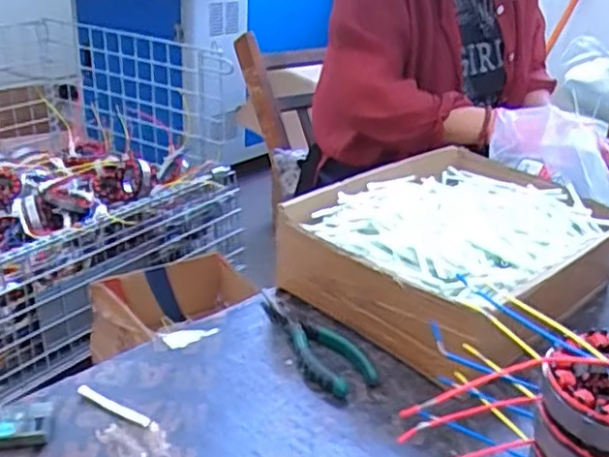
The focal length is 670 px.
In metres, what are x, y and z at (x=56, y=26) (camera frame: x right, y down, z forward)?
(-0.621, -0.507, 1.717)

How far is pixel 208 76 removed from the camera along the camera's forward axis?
1.440 meters

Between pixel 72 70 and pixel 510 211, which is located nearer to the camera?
pixel 510 211

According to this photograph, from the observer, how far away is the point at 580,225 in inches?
28.15

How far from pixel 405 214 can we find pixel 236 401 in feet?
0.797

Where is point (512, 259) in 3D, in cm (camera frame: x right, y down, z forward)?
(19.3, 2.9, 61.0)

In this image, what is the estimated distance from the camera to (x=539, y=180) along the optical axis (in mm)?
787

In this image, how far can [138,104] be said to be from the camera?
1.598 m

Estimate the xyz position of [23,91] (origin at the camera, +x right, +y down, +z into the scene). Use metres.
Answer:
(-0.783, -0.383, 1.913)

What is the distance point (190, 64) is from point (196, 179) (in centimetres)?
26.5

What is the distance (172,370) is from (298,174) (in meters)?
0.713

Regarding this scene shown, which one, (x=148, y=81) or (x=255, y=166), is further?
(x=255, y=166)

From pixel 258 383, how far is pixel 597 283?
377 millimetres

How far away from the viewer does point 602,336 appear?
1.387ft

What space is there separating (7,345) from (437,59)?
0.853m

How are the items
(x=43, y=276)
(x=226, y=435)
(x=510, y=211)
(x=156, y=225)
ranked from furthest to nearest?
(x=156, y=225) > (x=43, y=276) > (x=510, y=211) > (x=226, y=435)

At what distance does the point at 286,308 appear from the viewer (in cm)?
62.8

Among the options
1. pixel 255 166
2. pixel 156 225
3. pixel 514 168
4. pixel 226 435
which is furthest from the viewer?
pixel 255 166

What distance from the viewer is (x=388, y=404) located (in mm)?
543

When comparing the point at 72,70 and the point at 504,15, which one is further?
the point at 72,70

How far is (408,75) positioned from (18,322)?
771 millimetres

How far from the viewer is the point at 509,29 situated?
3.532ft

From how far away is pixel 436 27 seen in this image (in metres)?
0.987
